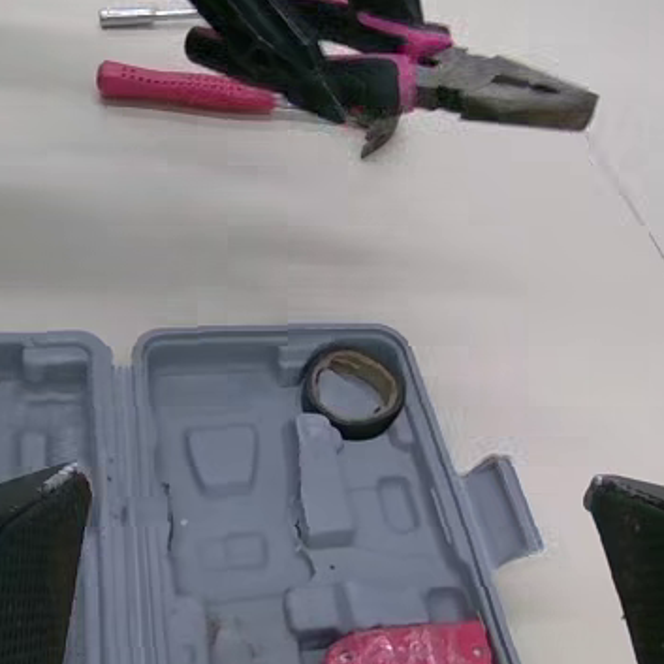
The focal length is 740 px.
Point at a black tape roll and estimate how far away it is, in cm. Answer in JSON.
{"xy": [348, 362], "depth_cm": 31.8}
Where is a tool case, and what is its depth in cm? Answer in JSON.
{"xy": [215, 600], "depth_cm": 25.8}
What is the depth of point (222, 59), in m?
0.265
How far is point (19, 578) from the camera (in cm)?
7.5
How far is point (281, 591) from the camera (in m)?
0.264
